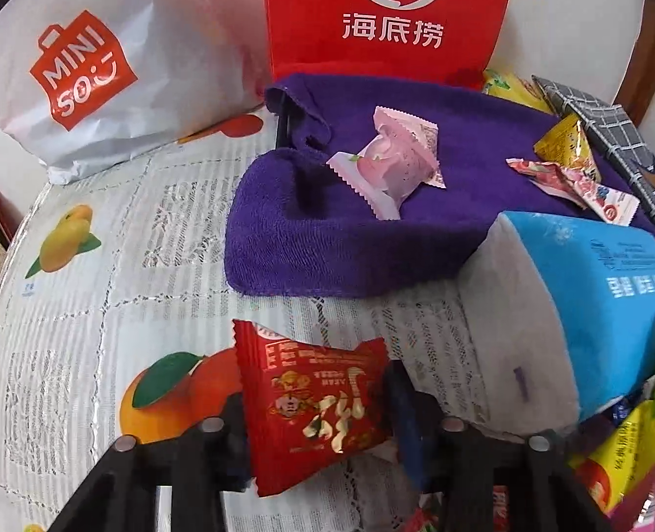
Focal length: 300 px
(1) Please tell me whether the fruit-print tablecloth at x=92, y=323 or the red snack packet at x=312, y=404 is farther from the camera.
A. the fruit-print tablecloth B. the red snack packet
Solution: A. the fruit-print tablecloth
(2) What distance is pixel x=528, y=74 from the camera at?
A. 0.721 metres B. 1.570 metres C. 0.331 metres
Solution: C. 0.331 metres
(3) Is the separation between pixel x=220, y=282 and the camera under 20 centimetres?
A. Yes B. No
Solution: A. Yes
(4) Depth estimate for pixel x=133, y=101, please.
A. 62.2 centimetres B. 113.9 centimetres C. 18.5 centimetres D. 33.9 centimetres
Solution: C. 18.5 centimetres
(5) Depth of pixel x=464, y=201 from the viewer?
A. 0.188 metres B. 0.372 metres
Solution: A. 0.188 metres
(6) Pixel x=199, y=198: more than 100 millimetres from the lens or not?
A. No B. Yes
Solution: B. Yes
